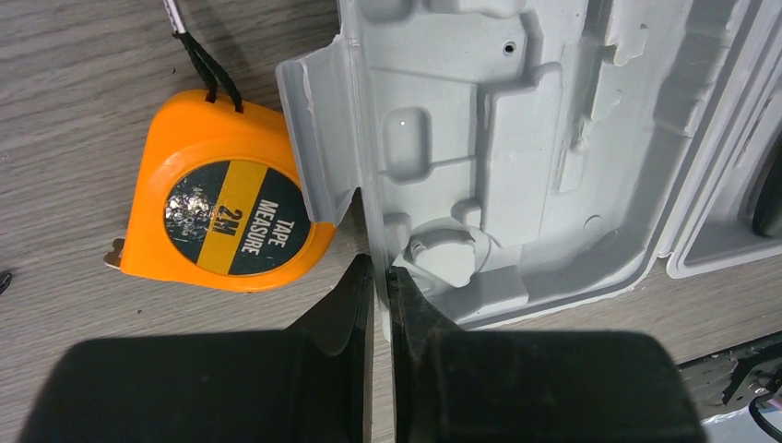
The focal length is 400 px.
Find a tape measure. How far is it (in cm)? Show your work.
Pixel: (223, 234)
Opposite edges: (140, 171), (331, 238)
Size in pixels = √((331 − 140)² + (238 − 171)²) = 202 px
True size ≈ 5.5 cm
Distance from the camera = focal length × true size / size in pixels = 400 × 5.5 / 202 = 10.9 cm
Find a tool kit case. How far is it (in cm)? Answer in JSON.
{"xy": [547, 131], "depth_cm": 12.4}
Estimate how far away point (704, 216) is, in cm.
16.3
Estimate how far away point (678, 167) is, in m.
0.147
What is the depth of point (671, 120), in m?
0.140
